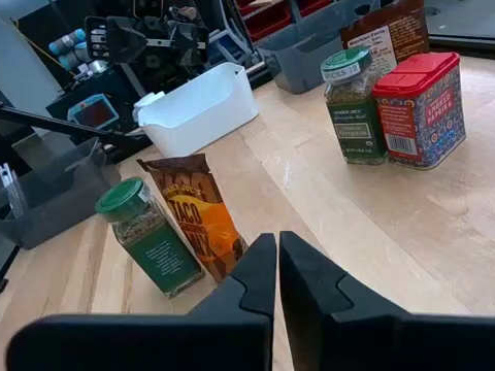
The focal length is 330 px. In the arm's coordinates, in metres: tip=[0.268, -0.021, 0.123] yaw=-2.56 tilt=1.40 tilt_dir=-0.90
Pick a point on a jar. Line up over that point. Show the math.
Jar: at (149, 239)
Where the gripper would land: below the picture
Error right in the picture: about -0.128 m
Error up in the picture: about 0.128 m
Picture right, in the arm's axes = (cos(yaw), sin(yaw)) = (cos(-2.56), sin(-2.56)) = (-0.836, -0.549)
Picture up, in the arm's axes = (-sin(yaw), cos(yaw)) = (0.549, -0.836)
Move = error right * picture right + error up * picture up = -0.128 * (-0.836, -0.549) + 0.128 * (0.549, -0.836) = (0.177, -0.037) m
New position = tip + move = (0.268, -0.021) + (0.177, -0.037) = (0.445, -0.058) m
Distance to move = sqrt(0.177^2 + (-0.037)^2) = 0.181 m
Lined up before moving (within 0.02 m)? 0.181 >= 0.02, so no
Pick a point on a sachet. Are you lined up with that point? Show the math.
Sachet: at (196, 214)
Where the gripper would land: below the picture
Error right in the picture: about -0.078 m
Error up in the picture: about 0.124 m
Picture right, in the arm's axes = (cos(yaw), sin(yaw)) = (cos(-2.56), sin(-2.56)) = (-0.836, -0.549)
Picture up, in the arm's axes = (-sin(yaw), cos(yaw)) = (0.549, -0.836)
Move = error right * picture right + error up * picture up = -0.078 * (-0.836, -0.549) + 0.124 * (0.549, -0.836) = (0.133, -0.061) m
New position = tip + move = (0.268, -0.021) + (0.133, -0.061) = (0.401, -0.082) m
Distance to move = sqrt(0.133^2 + (-0.061)^2) = 0.146 m
Lined up (within 0.02 m)? 0.146 >= 0.02, so no
